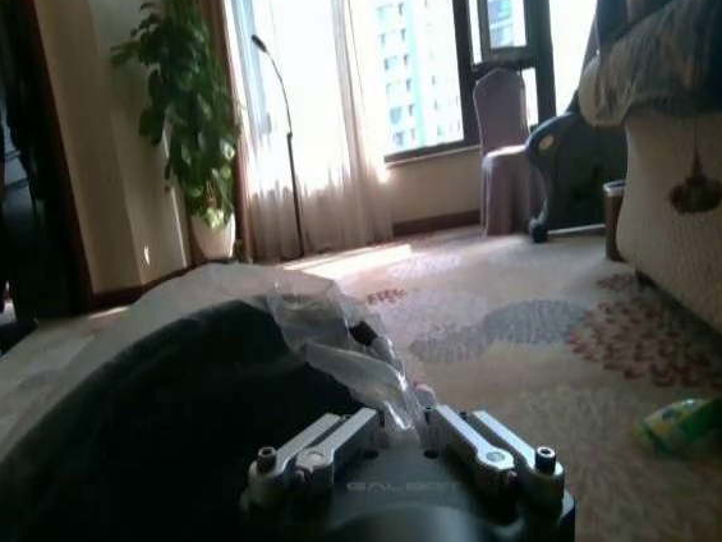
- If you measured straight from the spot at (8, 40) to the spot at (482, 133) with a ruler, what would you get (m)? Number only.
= 3.44
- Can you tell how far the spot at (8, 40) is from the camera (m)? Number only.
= 2.94
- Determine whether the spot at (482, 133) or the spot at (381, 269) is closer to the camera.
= spot at (381, 269)
